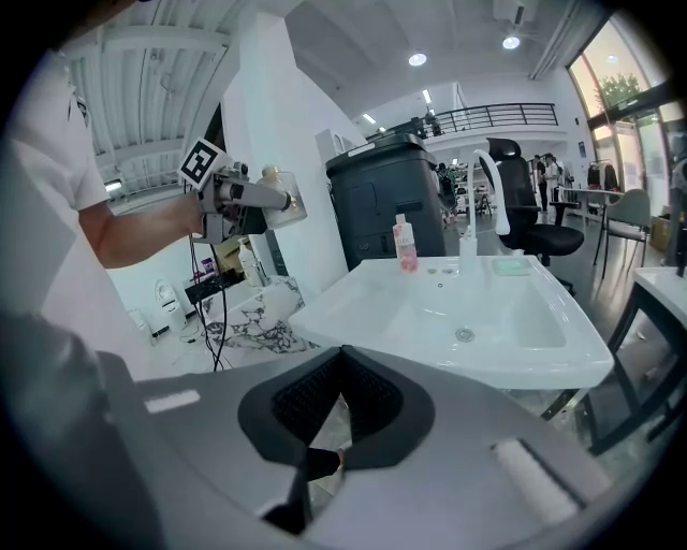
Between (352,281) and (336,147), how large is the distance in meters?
2.016

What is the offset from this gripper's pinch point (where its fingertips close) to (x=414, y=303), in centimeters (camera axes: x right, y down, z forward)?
(20.9, 4.1, 33.0)

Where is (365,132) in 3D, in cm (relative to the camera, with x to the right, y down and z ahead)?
(61.8, -401.9, 386.2)

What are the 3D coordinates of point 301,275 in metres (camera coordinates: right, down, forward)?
(-0.213, 0.024, 0.783)

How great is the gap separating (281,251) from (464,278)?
793mm

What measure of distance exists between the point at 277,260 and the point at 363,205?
0.888 meters

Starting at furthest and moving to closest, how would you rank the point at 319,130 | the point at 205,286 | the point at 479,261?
the point at 319,130, the point at 205,286, the point at 479,261

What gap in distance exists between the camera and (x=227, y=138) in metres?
1.065

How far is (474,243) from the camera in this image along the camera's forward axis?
0.420 meters

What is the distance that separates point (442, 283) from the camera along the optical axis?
49.4 centimetres

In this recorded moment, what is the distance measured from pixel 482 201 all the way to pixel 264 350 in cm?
584.8

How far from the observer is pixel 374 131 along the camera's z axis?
13.157 feet

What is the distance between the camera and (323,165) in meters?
0.751

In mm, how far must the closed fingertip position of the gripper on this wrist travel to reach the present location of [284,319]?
746

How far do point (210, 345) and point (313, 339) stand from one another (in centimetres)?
46.8

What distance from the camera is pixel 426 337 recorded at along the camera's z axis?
11.74 inches

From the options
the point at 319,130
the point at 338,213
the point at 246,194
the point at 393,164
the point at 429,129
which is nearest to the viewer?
the point at 246,194

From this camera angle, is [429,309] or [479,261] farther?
[479,261]

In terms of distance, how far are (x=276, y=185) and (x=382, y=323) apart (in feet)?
1.162

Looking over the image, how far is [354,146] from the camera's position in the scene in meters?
2.315

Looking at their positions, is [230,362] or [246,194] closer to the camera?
[246,194]

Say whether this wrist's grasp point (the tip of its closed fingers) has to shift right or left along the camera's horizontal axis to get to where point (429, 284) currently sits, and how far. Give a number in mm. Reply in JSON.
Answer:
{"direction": "right", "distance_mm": 297}

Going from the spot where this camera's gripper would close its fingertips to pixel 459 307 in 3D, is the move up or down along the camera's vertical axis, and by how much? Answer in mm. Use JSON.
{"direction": "down", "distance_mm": 49}

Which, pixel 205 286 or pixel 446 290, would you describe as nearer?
pixel 446 290

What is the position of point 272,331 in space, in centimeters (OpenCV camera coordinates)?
(-34.3, 28.9, 70.8)

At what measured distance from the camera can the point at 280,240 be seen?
0.759 metres

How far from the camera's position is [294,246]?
28.51 inches
